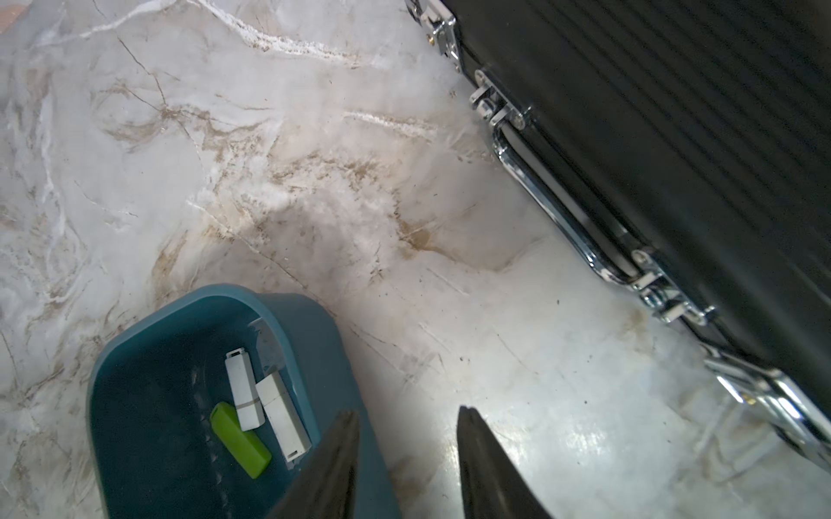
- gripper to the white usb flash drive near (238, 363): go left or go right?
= left
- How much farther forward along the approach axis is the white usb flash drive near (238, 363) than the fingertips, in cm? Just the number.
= 9.8
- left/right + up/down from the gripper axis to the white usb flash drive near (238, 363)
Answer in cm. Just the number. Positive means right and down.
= (-12.9, 7.4)
